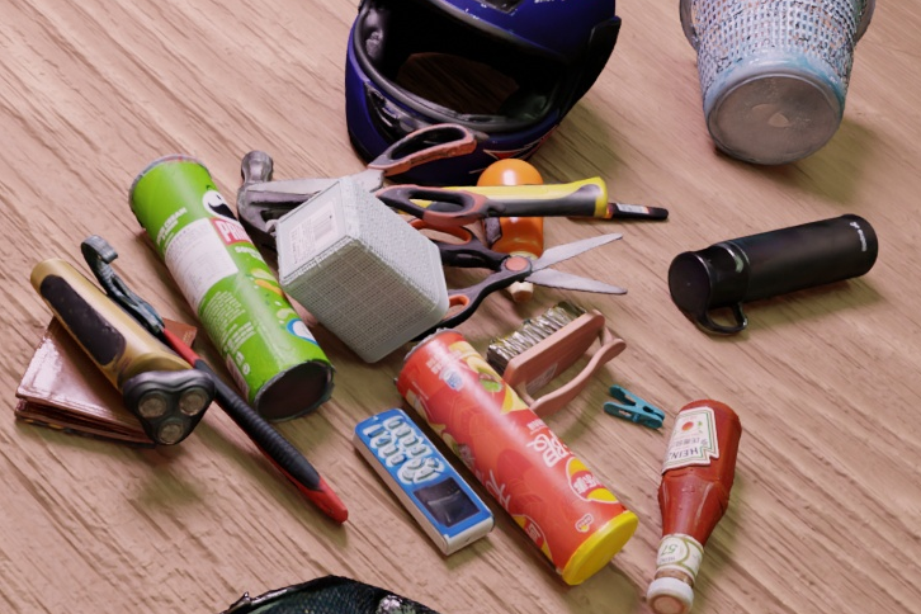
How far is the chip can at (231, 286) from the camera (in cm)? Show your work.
Edges: (151, 163), (308, 413)
True size parallel to the image plane: about 23.1 cm
Apparent size = sqrt((308 - 151)^2 + (413 - 163)^2) = 295 px
Focal length: about 1160 px
Distance = focal length * true size / apparent size = 1160 * 23.1 / 295 = 90.8 cm
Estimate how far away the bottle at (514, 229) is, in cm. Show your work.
Edges: (493, 162), (530, 298)
True size parallel to the image plane: about 13.0 cm
Apparent size = sqrt((530 - 493)^2 + (298 - 162)^2) = 141 px
Distance = focal length * true size / apparent size = 1160 * 13.0 / 141 = 107.0 cm
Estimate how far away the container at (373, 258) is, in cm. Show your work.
Edges: (291, 210), (429, 329)
True size parallel to the image plane: about 14.4 cm
Apparent size = sqrt((429 - 291)^2 + (329 - 210)^2) = 182 px
Distance = focal length * true size / apparent size = 1160 * 14.4 / 182 = 91.8 cm
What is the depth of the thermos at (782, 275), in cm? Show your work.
Edges: (672, 300), (878, 242)
True size parallel to the image plane: about 21.7 cm
Apparent size = sqrt((878 - 672)^2 + (300 - 242)^2) = 214 px
Distance = focal length * true size / apparent size = 1160 * 21.7 / 214 = 117.6 cm
